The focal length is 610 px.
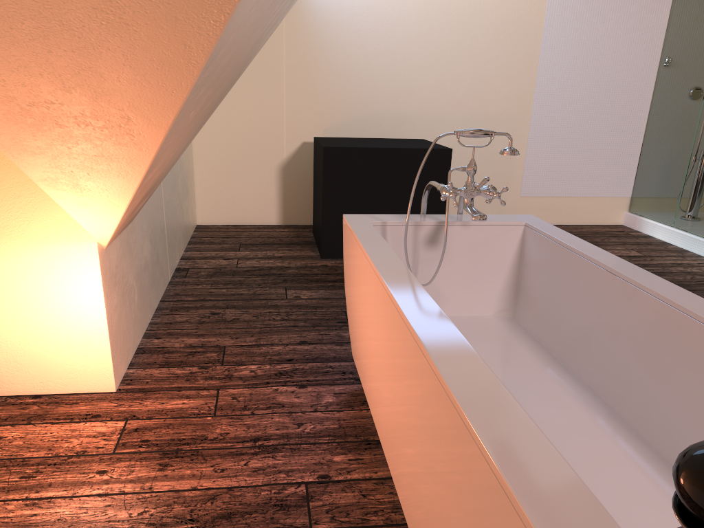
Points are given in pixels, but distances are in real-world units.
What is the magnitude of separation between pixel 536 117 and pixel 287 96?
2131mm

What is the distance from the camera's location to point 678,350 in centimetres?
151

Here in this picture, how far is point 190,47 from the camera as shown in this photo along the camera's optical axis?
100cm

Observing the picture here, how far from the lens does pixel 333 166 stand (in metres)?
4.03

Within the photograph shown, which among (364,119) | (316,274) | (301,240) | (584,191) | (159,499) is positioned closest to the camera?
(159,499)

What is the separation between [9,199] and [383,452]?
1.51 meters

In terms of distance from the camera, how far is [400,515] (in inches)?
68.5

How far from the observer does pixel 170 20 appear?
3.06 ft

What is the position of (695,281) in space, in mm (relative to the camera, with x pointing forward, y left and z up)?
(3991, -2250, 45)

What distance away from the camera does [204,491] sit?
71.3 inches

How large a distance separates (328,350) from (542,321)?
3.25ft

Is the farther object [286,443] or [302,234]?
[302,234]

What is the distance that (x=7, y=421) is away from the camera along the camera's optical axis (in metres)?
2.13

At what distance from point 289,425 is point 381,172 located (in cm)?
234

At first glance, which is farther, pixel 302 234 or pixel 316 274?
pixel 302 234

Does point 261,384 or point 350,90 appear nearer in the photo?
point 261,384

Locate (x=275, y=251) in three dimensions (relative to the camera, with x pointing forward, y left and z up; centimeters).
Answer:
(441, 55, 27)

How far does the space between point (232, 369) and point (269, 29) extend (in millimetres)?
1339

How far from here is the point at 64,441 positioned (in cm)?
203

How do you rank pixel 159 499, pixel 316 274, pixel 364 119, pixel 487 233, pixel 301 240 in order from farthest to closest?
pixel 364 119 → pixel 301 240 → pixel 316 274 → pixel 487 233 → pixel 159 499

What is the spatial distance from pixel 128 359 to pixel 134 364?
33 millimetres

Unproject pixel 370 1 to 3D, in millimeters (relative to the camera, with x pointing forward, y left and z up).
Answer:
(4769, -143, 2244)

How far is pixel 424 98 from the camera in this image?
505 centimetres
